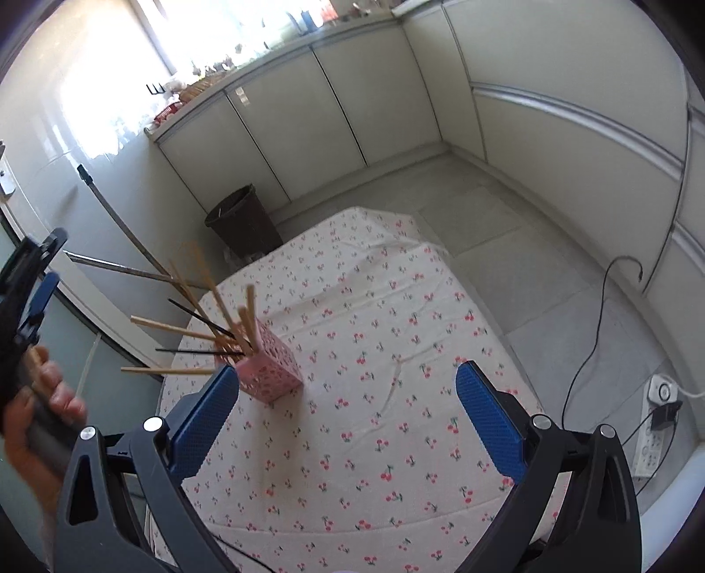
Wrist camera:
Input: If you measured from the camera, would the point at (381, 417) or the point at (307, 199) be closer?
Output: point at (381, 417)
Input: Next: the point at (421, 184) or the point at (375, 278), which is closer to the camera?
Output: point at (375, 278)
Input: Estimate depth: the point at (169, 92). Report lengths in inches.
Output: 41.1
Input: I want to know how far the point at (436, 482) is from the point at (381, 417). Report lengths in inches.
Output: 4.0
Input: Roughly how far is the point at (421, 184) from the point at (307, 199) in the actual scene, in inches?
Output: 21.6
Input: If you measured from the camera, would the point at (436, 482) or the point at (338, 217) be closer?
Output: point at (436, 482)
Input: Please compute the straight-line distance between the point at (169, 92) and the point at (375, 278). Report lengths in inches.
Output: 69.2
